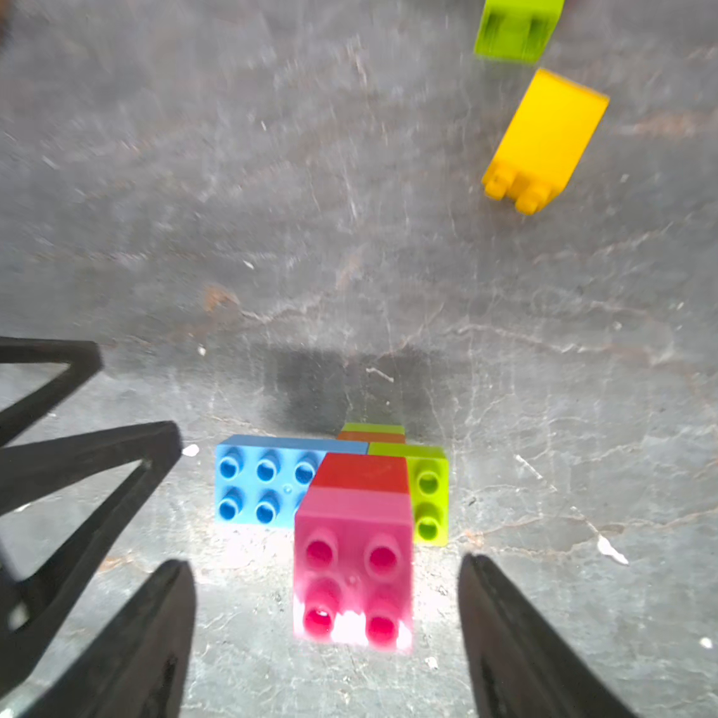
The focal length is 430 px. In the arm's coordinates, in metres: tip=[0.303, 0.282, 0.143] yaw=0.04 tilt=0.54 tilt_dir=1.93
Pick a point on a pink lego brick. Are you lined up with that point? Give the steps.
Pink lego brick: at (353, 568)
Where the gripper would land: (339, 549)
Offset right in the picture ~ 0.004 m
Offset up in the picture ~ -0.005 m
Picture right, in the arm's axes = (cos(yaw), sin(yaw)) = (cos(0.04), sin(0.04)) = (0.999, 0.040)
Picture up, in the arm's axes = (-sin(yaw), cos(yaw)) = (-0.040, 0.999)
Move = offset right * picture right + offset up * picture up = 0.004 * (0.999, 0.040) + (-0.005) * (-0.040, 0.999) = (0.004, -0.005) m
Target = tip + move = (0.303, 0.282) + (0.004, -0.005) = (0.307, 0.277) m
Length of the move = sqrt(0.004**2 + (-0.005)**2) = 0.006 m
Lined up (within 0.02 m)? 0.006 < 0.02, so yes
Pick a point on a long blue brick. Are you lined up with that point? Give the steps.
Long blue brick: at (264, 468)
Where the gripper would land: (339, 549)
Offset right in the picture ~ -0.041 m
Offset up in the picture ~ 0.003 m
Picture right, in the arm's axes = (cos(yaw), sin(yaw)) = (cos(0.04), sin(0.04)) = (0.999, 0.040)
Picture up, in the arm's axes = (-sin(yaw), cos(yaw)) = (-0.040, 0.999)
Move = offset right * picture right + offset up * picture up = -0.041 * (0.999, 0.040) + 0.003 * (-0.040, 0.999) = (-0.041, 0.001) m
Target = tip + move = (0.303, 0.282) + (-0.041, 0.001) = (0.262, 0.283) m
Length of the move = sqrt((-0.041)**2 + 0.001**2) = 0.041 m
Lined up (within 0.02 m)? 0.041 >= 0.02, so no
